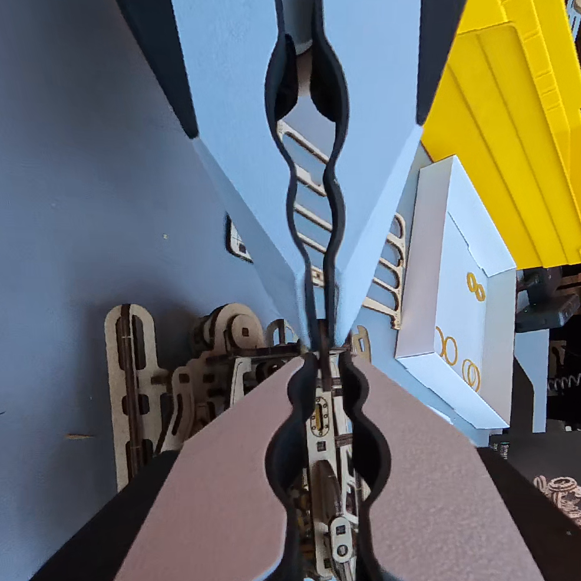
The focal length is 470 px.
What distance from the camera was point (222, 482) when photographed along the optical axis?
0.274ft

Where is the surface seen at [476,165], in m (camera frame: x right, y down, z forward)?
(0.173, -0.105, 0.453)

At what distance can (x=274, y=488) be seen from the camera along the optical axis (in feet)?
0.27

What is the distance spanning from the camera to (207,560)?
0.07 metres

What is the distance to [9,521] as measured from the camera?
0.487ft

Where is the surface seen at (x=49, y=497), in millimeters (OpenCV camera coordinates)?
(-82, 72, 159)

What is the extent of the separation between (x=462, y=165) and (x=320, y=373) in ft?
1.09

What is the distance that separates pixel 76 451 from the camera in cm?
17.0

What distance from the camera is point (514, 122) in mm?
406

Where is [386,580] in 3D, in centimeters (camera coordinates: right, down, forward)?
(1.4, 4.3, 6.1)

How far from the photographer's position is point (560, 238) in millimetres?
489

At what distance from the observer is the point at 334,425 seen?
156 mm

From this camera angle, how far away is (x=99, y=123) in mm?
216
